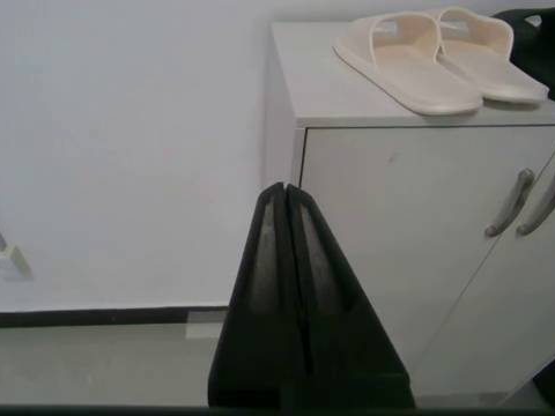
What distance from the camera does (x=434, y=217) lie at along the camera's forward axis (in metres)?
0.368

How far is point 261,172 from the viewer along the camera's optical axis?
605 millimetres

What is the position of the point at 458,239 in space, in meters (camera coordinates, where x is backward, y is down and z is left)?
(-0.395, 0.032, -0.184)

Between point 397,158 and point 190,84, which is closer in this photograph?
point 397,158

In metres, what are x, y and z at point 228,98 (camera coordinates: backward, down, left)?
(-0.520, -0.152, 0.070)

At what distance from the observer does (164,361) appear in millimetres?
794

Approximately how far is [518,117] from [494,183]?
0.208 ft

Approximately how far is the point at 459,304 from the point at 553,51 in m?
0.292

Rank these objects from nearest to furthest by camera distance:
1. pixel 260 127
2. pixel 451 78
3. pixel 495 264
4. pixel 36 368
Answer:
pixel 451 78 < pixel 495 264 < pixel 260 127 < pixel 36 368

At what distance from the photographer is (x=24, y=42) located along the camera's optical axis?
1.459ft

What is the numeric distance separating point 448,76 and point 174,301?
68.9 cm

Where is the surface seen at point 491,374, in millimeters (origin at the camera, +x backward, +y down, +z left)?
(-649, 282, -360)

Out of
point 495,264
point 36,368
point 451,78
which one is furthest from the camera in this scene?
point 36,368

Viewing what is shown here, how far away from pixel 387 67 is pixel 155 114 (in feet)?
1.096

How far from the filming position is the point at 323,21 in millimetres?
475

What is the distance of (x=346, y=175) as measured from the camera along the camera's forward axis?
1.040 feet

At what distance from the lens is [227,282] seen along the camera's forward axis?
77.6 cm

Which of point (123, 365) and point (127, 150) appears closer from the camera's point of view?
point (127, 150)

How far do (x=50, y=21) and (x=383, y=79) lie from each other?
0.398 meters

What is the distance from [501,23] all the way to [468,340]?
41.4cm

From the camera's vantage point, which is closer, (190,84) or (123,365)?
(190,84)

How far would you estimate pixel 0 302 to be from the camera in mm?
753

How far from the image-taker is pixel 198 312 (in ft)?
2.749
